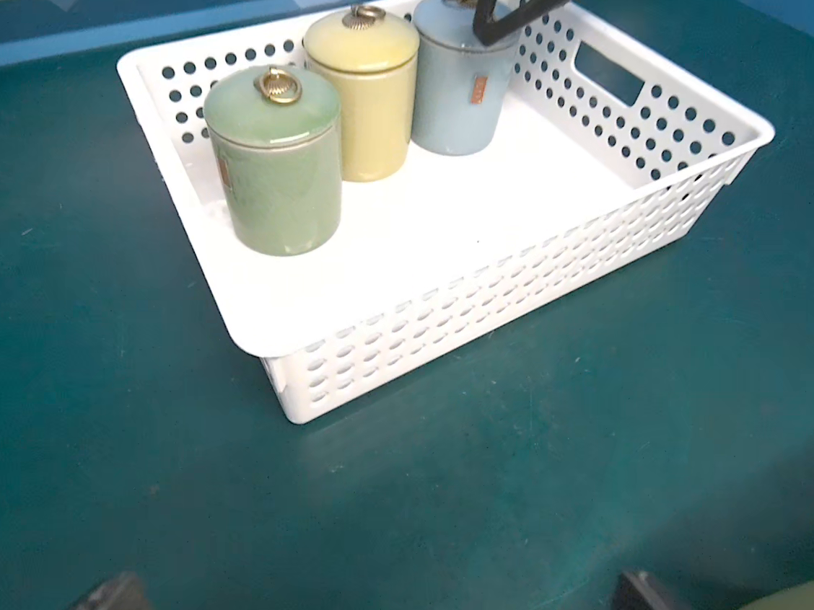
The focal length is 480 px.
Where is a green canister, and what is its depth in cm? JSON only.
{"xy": [276, 159], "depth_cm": 26.1}
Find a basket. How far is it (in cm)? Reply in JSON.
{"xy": [486, 303], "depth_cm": 25.7}
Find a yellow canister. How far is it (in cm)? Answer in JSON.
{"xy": [360, 94], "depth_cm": 31.4}
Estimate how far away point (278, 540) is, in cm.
21.9
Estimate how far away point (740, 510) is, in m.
0.234
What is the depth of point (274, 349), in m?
0.190
